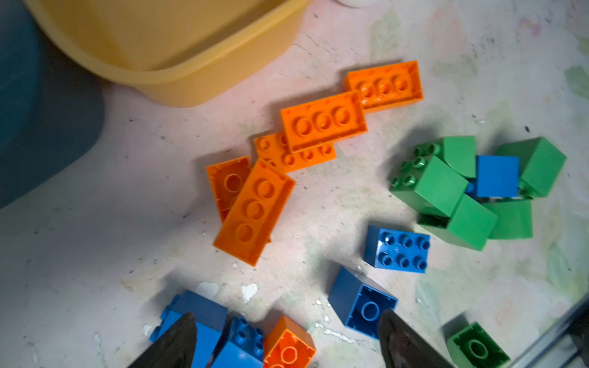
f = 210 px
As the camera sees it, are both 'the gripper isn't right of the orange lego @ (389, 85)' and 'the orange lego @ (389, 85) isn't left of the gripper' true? yes
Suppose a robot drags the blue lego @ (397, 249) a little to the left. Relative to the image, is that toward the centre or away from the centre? toward the centre
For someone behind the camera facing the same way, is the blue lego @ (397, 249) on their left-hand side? no
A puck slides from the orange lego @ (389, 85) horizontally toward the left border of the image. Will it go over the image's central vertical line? yes
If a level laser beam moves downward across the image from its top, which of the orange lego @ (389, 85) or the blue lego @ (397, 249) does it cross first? the orange lego
